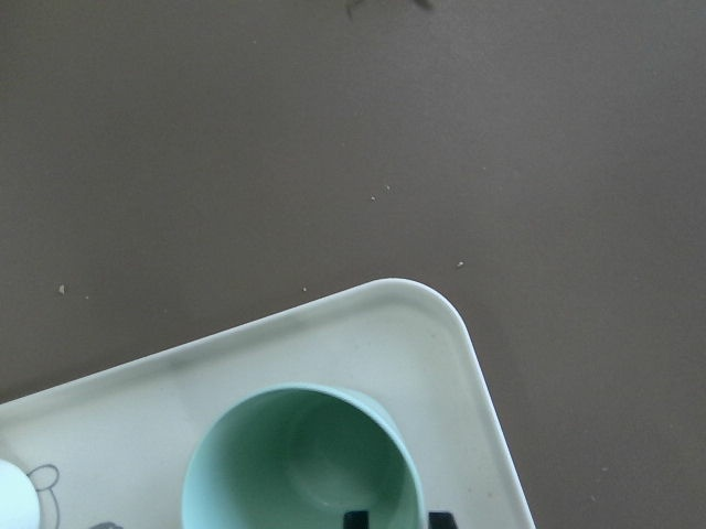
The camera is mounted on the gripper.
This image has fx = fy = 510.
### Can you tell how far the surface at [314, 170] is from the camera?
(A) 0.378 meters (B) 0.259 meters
B

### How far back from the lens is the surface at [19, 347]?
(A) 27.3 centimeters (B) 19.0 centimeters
A

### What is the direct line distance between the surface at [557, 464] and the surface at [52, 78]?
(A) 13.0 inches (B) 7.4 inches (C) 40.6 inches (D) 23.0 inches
A

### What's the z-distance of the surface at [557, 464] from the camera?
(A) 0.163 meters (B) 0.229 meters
B

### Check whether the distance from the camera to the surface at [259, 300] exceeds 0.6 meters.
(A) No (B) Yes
A

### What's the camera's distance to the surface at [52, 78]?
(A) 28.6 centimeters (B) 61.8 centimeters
A

